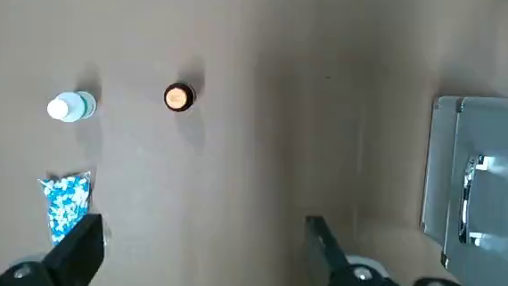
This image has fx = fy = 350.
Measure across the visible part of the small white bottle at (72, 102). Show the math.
Actual size ~ 4.6 cm
Edges: (72, 92), (72, 121)
Size in the image = 121 - 92 = 29 px
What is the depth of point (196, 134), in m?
0.599
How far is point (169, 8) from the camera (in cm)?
58.4
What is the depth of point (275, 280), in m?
0.620
